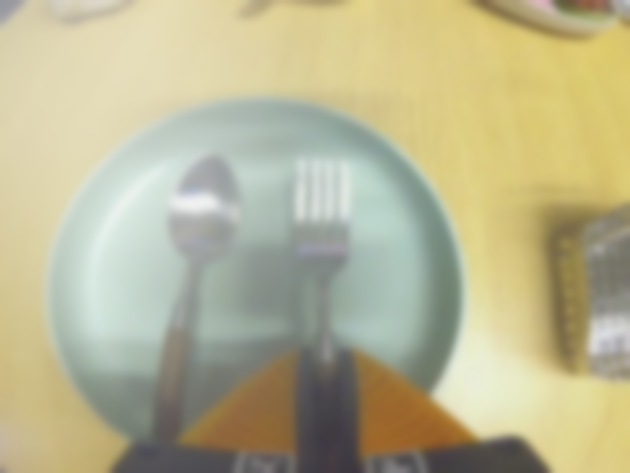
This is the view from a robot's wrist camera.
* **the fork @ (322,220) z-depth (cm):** 17.6
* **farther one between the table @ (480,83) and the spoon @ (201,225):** table
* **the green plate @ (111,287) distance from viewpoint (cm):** 17.2
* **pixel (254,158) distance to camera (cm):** 19.3
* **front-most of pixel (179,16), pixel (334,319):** pixel (334,319)
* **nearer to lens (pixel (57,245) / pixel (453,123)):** pixel (57,245)
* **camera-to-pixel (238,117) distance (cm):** 18.9
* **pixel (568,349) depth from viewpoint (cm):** 15.4
